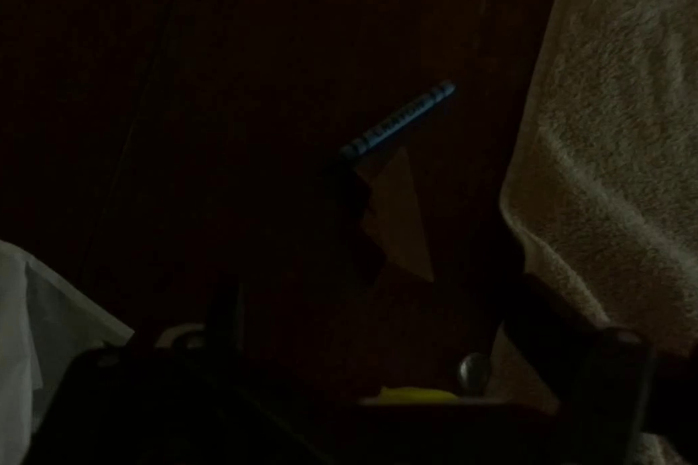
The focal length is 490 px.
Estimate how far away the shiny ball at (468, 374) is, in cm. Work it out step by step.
True span ~ 1.7 cm
Endpoints: (456, 374), (489, 374)
Span in pixels = 489 - 456 = 33 px
Depth = focal length * true span / span in pixels = 490 * 1.7 / 33 = 25.2 cm
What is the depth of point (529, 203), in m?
0.250
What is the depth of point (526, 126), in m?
0.260
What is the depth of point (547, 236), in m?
0.247
